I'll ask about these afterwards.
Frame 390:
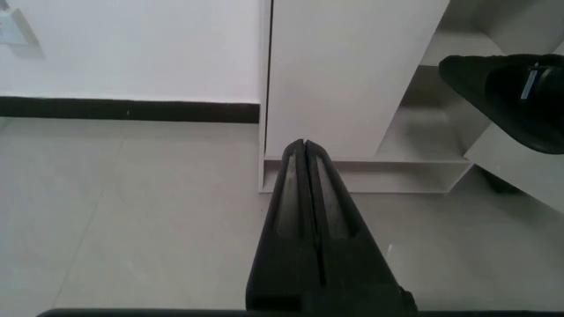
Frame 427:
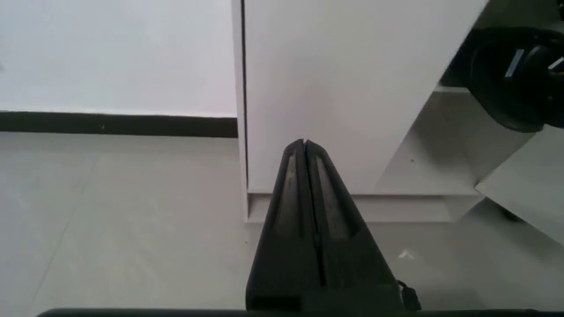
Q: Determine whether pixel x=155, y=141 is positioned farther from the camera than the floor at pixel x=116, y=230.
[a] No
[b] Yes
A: b
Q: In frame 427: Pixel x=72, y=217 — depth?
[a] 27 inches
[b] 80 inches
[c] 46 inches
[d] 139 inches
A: a
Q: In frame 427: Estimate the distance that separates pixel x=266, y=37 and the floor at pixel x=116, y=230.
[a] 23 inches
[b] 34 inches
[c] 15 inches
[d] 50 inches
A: a
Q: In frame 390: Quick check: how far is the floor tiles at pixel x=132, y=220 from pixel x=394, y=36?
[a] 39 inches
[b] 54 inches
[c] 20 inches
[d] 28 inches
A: d
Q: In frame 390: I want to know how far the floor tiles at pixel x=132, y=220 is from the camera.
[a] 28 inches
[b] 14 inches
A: a
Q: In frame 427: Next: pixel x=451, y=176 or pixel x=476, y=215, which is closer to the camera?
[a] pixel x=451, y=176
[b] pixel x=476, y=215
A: a
